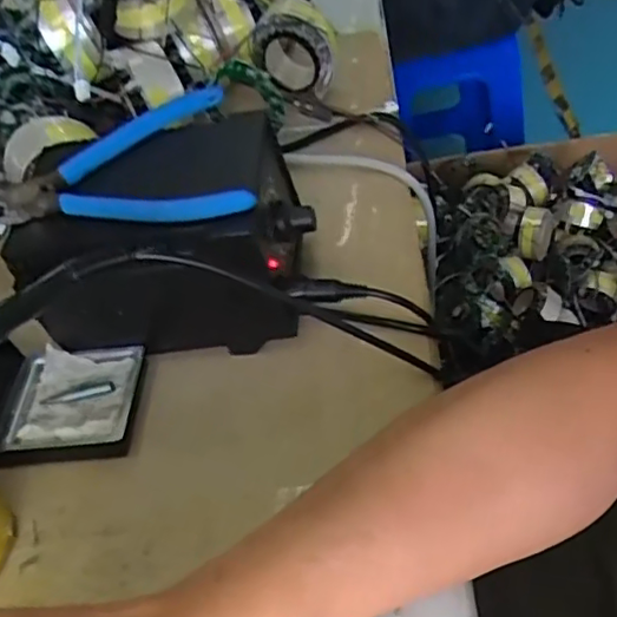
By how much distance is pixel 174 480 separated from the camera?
14.27 inches

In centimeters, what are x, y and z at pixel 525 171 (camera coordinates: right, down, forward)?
(32.4, -19.4, 97.9)

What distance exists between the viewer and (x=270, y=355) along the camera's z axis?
420mm

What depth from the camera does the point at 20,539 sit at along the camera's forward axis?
1.208ft

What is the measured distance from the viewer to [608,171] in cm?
103.3

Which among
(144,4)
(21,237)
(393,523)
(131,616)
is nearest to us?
(131,616)

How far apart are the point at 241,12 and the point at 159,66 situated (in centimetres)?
9.4

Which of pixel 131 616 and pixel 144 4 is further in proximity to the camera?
pixel 144 4

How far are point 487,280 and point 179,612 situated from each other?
71.0 cm

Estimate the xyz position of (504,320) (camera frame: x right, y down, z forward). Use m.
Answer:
(0.251, 0.017, 0.817)

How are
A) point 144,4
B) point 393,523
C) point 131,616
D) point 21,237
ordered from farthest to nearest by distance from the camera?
point 144,4 > point 21,237 > point 393,523 > point 131,616

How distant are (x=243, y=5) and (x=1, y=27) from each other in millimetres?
171

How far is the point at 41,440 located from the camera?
15.39 inches

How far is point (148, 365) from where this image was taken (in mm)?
433

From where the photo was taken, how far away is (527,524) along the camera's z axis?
0.276m

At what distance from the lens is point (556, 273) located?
944 millimetres

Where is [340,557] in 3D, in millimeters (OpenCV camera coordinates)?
(12, 95, 239)

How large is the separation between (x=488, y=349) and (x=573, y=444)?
57.4 cm

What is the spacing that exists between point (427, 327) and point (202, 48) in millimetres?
315

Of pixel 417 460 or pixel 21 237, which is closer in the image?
pixel 417 460

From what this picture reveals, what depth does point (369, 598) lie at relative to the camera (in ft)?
0.808

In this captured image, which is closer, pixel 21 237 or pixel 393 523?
pixel 393 523

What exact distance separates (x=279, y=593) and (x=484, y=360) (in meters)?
0.662
